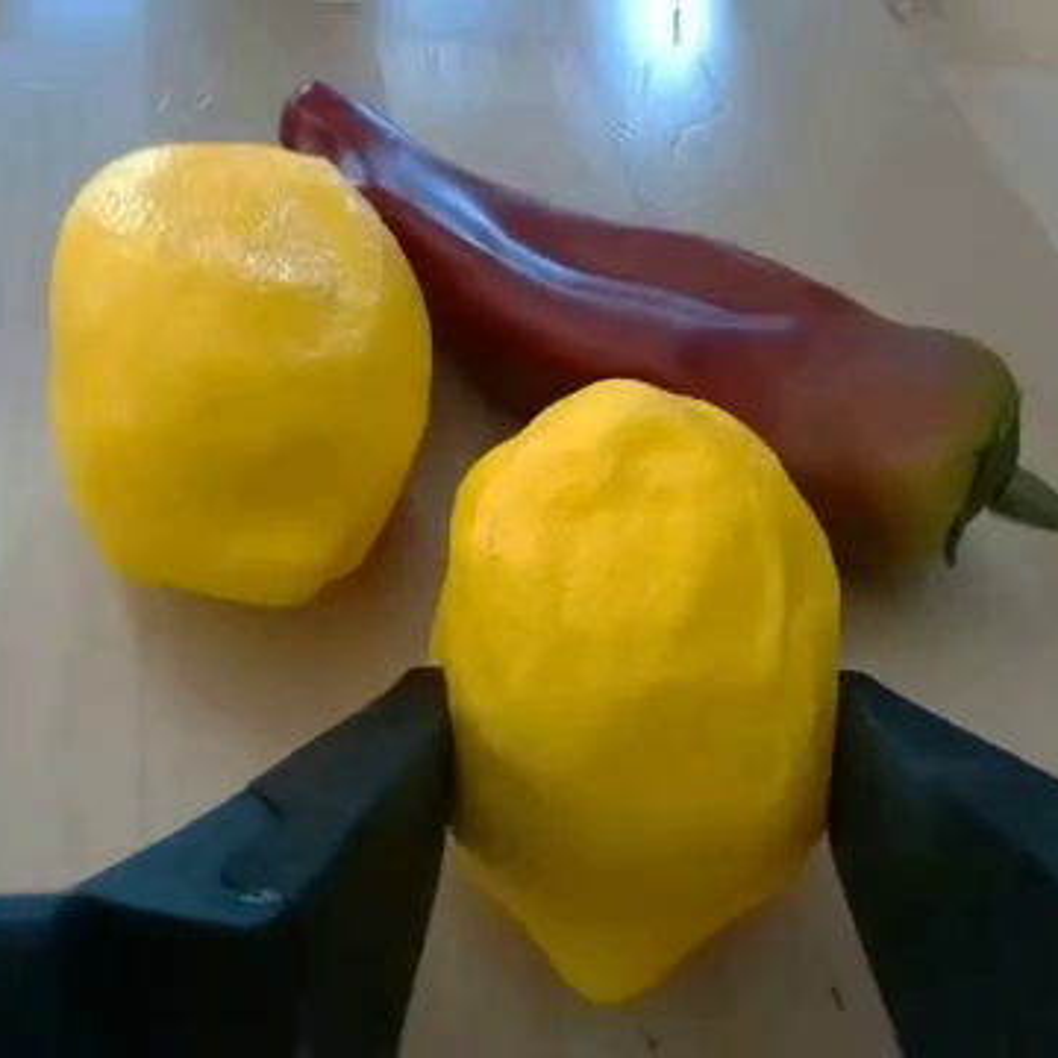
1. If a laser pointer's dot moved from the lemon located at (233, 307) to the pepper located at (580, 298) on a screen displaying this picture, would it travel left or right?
right
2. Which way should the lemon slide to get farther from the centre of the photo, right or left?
left
